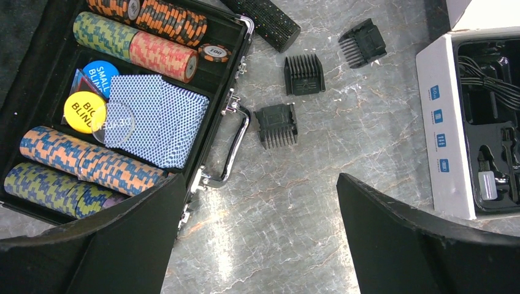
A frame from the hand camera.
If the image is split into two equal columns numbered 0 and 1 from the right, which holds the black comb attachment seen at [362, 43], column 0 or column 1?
Column 0
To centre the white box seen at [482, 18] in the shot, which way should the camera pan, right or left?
Right
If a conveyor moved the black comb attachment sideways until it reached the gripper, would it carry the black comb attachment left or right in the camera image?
Left
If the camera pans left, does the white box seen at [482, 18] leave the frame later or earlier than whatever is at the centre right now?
Earlier
